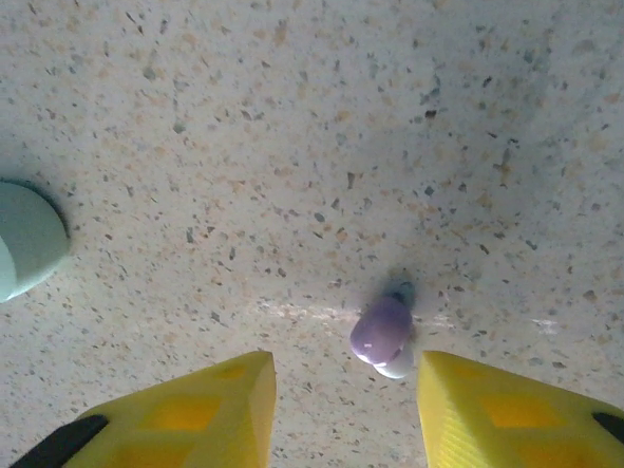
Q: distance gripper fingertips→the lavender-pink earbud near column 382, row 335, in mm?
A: 29 mm
